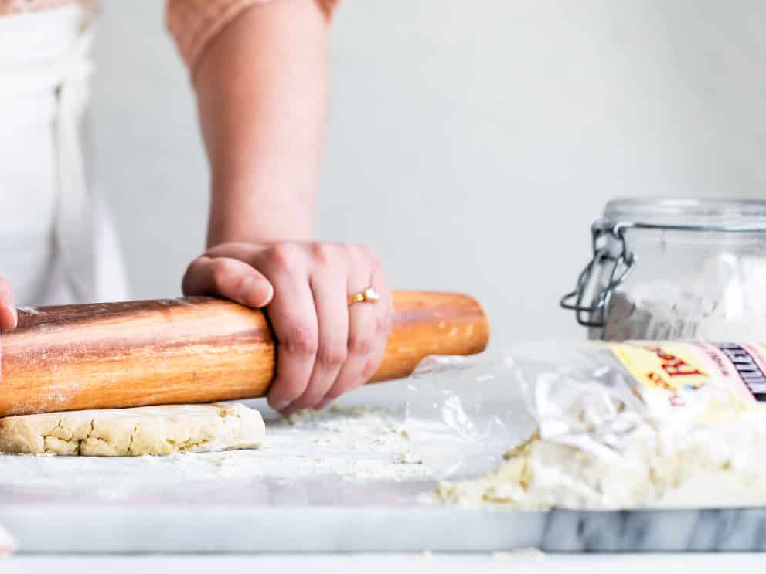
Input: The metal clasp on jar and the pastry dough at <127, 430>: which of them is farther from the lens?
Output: Of the metal clasp on jar and the pastry dough at <127, 430>, the camera is farther from the metal clasp on jar.
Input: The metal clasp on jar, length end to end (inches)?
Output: Tip to tip, the metal clasp on jar measures about 2.9 in.
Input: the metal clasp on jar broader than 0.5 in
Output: yes
